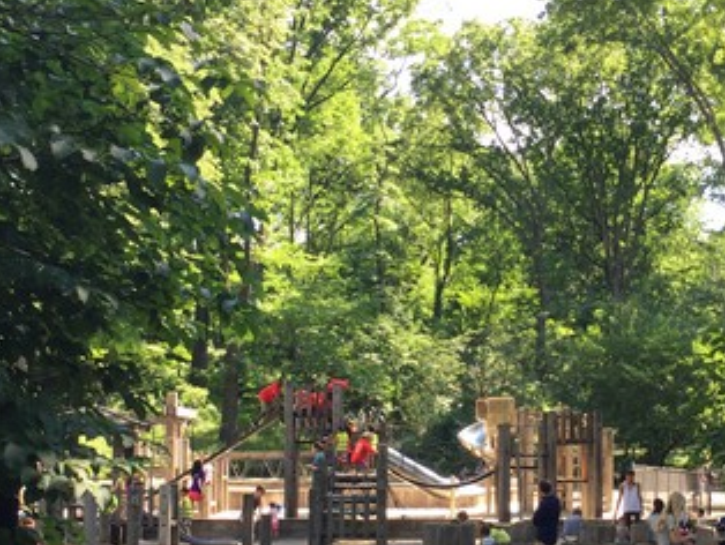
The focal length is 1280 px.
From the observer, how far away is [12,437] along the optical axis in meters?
4.67

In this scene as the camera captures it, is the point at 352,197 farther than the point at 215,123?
Yes

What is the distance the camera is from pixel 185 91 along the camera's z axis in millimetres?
5568

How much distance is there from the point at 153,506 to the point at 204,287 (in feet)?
83.1

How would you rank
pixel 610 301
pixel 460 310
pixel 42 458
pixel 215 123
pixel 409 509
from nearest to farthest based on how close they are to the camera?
pixel 42 458 < pixel 215 123 < pixel 409 509 < pixel 610 301 < pixel 460 310

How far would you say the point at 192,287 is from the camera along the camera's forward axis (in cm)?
574

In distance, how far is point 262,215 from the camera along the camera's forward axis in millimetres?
6083

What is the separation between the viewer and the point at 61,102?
5272mm

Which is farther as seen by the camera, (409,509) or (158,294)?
(409,509)

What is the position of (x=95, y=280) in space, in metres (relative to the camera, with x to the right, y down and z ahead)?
(-1.04, 0.04, 5.16)

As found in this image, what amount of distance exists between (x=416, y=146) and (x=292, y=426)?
2173 centimetres

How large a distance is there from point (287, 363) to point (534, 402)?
9.89m

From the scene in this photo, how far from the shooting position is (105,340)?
17.9 ft

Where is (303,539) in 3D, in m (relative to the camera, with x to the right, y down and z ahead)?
(-1.24, 5.64, 26.92)

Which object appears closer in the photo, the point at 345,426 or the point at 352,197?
the point at 345,426

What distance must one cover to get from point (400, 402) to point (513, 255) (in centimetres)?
1618

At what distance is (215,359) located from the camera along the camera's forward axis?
40117 mm

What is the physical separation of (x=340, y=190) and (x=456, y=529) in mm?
24191

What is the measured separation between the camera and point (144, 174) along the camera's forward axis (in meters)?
4.92

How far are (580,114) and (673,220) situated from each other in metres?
7.18

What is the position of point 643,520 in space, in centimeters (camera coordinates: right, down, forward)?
(518, 458, 2303)

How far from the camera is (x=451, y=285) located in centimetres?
5840

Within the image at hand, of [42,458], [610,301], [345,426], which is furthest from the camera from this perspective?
[610,301]
